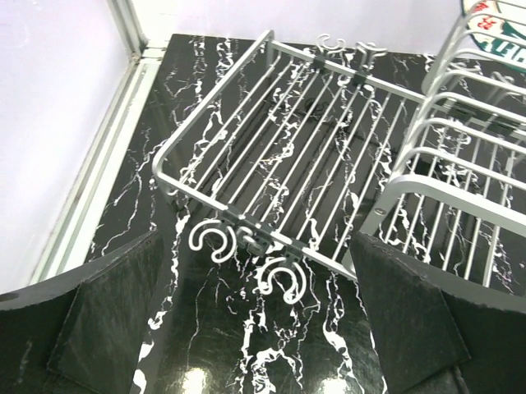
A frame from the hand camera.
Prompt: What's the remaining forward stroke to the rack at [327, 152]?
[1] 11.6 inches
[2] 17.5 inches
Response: 1

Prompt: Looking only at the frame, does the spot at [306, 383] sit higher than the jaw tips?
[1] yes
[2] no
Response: 2

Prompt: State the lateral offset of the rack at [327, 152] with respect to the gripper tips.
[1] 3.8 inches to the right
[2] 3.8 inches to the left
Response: 1

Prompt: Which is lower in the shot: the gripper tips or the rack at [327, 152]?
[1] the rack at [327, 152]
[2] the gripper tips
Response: 2

